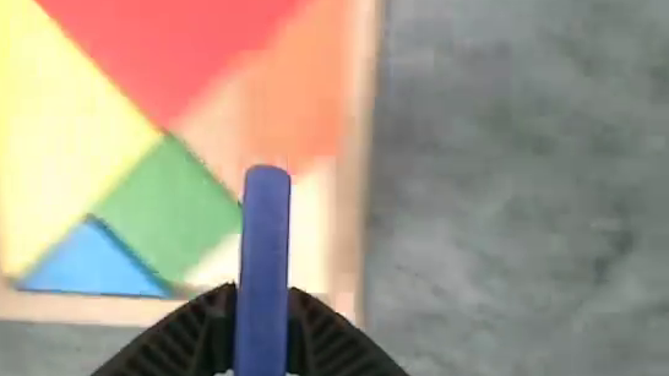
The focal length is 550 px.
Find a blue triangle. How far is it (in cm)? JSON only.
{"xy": [90, 262], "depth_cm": 18.8}
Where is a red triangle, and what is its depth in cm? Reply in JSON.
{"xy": [161, 17], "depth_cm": 17.1}
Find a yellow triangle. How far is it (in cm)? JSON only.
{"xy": [69, 135], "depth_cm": 18.1}
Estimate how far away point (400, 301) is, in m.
0.198
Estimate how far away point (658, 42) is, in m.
0.167
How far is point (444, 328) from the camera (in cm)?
19.9
